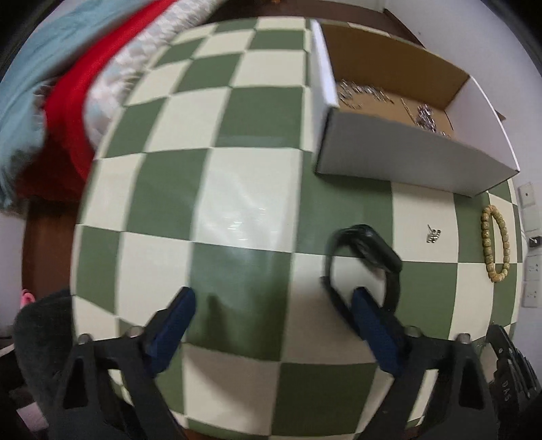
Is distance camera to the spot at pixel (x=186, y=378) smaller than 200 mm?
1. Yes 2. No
1
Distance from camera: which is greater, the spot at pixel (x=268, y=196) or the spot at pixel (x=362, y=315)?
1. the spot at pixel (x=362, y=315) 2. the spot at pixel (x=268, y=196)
2
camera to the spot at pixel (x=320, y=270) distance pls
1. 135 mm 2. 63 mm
1
